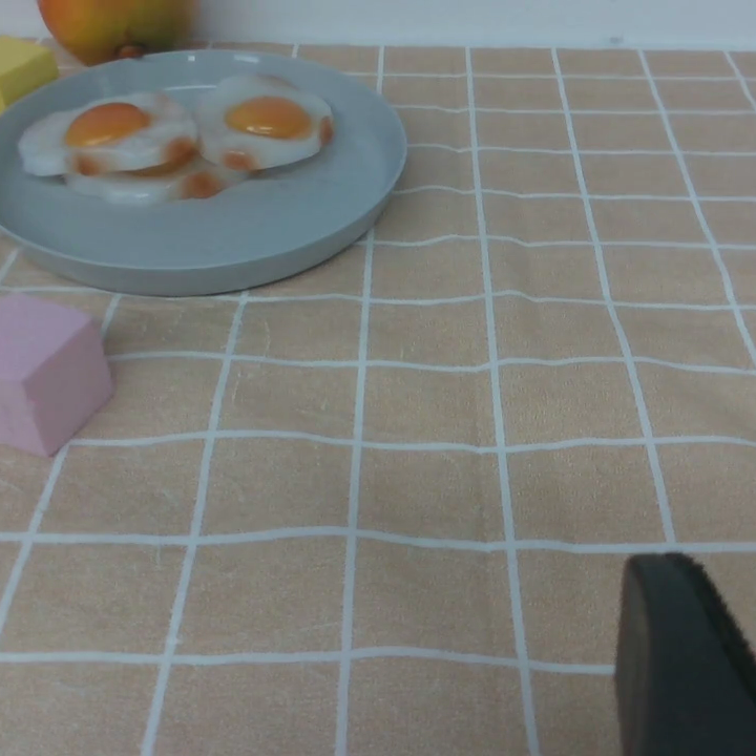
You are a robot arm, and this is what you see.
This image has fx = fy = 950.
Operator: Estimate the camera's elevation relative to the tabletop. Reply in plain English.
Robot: The camera is 0.228 metres above the tabletop.
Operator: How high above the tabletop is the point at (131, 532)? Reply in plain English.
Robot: The point at (131, 532) is 0.000 metres above the tabletop.
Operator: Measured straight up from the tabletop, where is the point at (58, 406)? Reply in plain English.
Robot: Relative to the tabletop, the height of the point at (58, 406) is 0.016 metres.
